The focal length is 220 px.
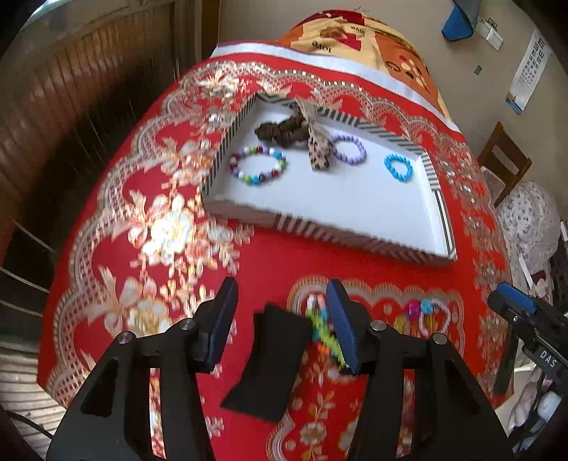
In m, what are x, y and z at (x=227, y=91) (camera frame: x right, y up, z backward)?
(-0.105, 0.277, -0.357)

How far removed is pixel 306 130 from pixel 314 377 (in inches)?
12.17

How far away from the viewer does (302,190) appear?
27.1cm

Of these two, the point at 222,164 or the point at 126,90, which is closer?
the point at 222,164

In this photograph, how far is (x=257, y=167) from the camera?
274mm

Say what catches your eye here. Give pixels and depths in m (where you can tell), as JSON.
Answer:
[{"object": "blue bracelet", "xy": [399, 167]}, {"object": "wooden chair", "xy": [504, 160]}, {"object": "patterned blanket", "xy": [355, 35]}, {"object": "purple bracelet", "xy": [350, 147]}, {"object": "multicolour bead bracelet", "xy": [257, 165]}, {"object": "leopard ribbon", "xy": [318, 153], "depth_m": 0.285}]

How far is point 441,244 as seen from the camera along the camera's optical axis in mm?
260

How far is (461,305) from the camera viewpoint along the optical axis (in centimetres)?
23.8

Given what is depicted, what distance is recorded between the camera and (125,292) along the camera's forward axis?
181 millimetres

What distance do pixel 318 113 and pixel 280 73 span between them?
15.4 cm

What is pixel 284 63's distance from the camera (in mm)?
377

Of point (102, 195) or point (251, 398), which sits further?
point (102, 195)

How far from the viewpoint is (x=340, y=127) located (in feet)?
1.112

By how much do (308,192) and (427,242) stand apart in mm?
195

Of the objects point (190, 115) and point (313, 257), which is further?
point (190, 115)

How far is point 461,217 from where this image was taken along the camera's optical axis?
0.324 metres

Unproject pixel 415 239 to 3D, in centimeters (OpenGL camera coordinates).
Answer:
(19.2, -1.0, -27.2)

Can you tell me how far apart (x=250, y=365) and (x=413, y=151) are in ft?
1.386
